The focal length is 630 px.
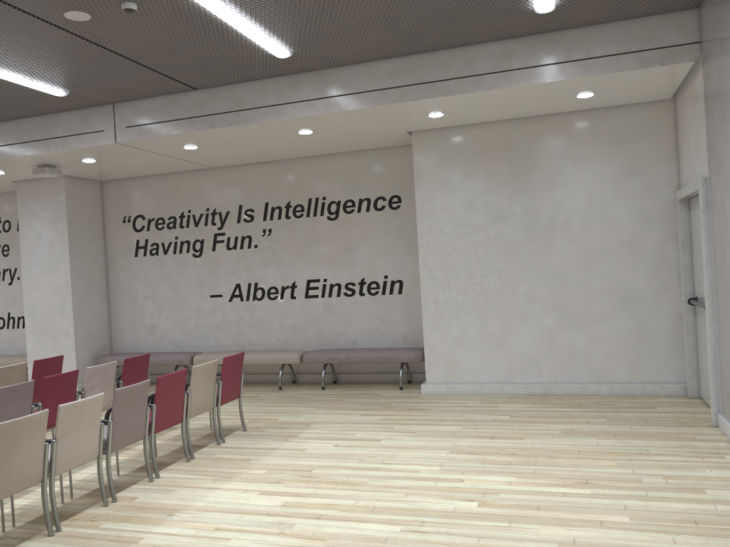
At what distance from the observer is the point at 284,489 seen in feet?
16.5

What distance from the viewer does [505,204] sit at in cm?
808

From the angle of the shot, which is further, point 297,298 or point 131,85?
point 297,298

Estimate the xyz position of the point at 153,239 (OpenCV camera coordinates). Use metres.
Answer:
(-3.57, -0.58, 10.68)

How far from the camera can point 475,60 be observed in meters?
6.63

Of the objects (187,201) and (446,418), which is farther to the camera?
(187,201)

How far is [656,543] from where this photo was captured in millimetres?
3729

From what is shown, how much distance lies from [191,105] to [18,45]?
209 cm

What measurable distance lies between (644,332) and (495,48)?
12.5ft

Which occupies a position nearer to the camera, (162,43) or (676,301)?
(162,43)

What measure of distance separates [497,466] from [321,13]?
4209mm

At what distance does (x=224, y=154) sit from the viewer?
9.22 meters

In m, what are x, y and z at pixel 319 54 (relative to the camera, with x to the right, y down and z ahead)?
(-0.48, -2.31, 6.65)

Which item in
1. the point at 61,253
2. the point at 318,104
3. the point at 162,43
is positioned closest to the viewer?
the point at 162,43

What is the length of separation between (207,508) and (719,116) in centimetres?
531

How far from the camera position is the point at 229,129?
7640mm

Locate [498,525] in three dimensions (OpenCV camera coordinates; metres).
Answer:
(0.87, 1.64, 4.10)

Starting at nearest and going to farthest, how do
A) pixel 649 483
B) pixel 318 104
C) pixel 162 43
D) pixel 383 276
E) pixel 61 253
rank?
pixel 649 483
pixel 162 43
pixel 318 104
pixel 383 276
pixel 61 253

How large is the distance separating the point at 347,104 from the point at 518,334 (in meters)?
3.57

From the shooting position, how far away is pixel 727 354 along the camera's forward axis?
5652 millimetres

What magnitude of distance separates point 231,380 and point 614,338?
4.59 m

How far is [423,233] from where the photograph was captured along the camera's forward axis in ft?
27.6

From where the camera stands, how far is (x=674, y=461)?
5.16m
